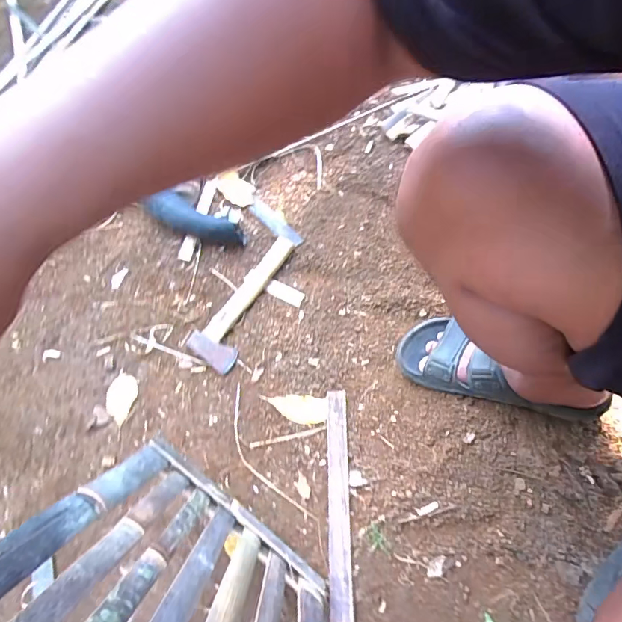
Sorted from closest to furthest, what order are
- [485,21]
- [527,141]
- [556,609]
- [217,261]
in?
[485,21], [527,141], [556,609], [217,261]

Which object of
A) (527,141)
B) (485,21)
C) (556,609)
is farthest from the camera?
(556,609)

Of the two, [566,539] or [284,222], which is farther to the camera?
[284,222]

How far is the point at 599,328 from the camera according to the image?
294 mm

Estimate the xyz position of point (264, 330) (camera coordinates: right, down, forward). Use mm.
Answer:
(-83, 34, 756)

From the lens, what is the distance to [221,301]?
2.641 feet

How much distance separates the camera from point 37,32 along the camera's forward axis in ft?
4.259

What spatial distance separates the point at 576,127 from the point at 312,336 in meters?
0.522

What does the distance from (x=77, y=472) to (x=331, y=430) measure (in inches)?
15.74

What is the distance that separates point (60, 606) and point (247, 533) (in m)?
0.293

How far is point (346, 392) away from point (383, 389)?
6.0 cm

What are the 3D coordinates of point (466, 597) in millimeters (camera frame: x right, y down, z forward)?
(199, 366, 546)

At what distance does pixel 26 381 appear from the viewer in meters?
0.742

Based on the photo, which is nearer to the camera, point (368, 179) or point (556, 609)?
point (556, 609)

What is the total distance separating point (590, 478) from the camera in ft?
1.918

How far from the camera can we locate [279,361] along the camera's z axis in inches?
28.40

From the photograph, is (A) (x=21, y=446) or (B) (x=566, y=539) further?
(A) (x=21, y=446)

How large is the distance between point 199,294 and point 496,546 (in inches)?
24.48

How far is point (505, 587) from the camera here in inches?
21.64

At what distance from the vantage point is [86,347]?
777mm

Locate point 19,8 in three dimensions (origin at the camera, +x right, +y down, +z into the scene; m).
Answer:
(-0.926, -0.960, 1.356)

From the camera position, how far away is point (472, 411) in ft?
2.042

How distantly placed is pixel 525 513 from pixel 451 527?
10.1 cm
